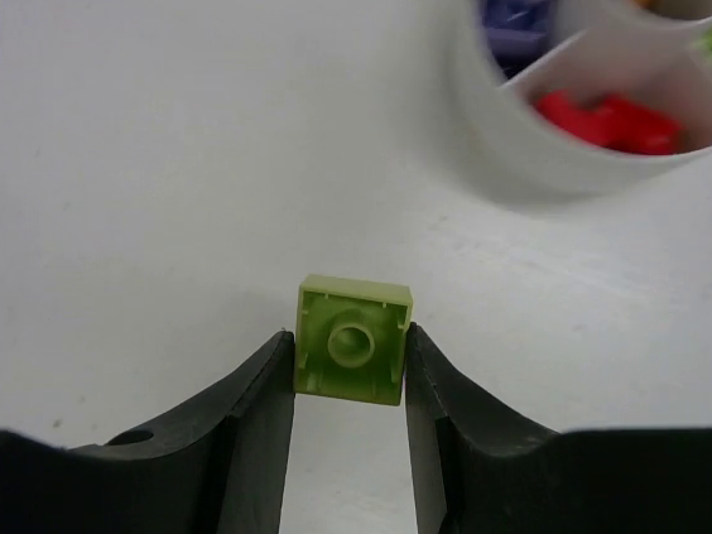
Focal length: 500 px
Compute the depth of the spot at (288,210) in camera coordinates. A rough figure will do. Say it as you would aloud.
three hundred seven millimetres

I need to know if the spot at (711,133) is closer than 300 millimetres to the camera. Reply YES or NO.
YES

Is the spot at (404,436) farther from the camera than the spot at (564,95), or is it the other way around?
the spot at (404,436)

